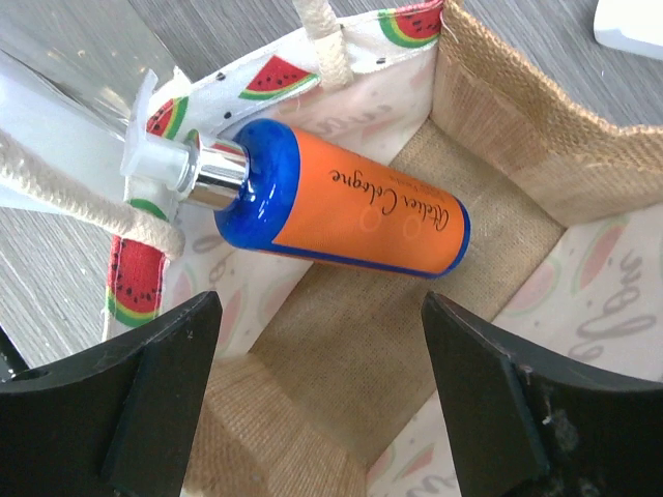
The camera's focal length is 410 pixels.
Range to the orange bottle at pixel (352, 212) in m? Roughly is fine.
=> The depth is 0.18 m.
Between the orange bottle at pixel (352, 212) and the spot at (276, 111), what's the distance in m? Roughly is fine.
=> ~0.05 m
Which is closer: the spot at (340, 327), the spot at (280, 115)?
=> The spot at (280, 115) is closest.
